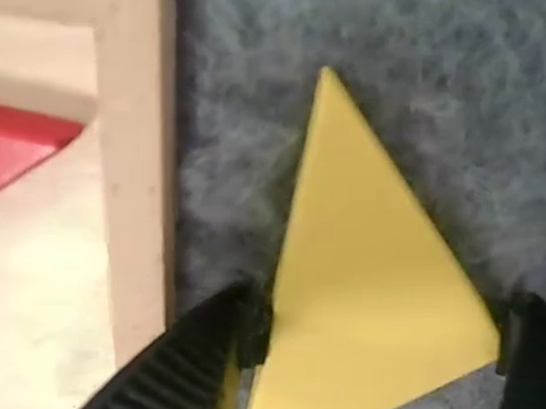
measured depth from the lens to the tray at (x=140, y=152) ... 9.5 cm
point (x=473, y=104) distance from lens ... 9.2 cm
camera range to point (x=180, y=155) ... 10.3 cm
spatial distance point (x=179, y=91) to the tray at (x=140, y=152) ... 1.2 cm
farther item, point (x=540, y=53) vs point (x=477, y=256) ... Point (x=477, y=256)
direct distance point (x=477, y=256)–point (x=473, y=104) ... 3.1 cm
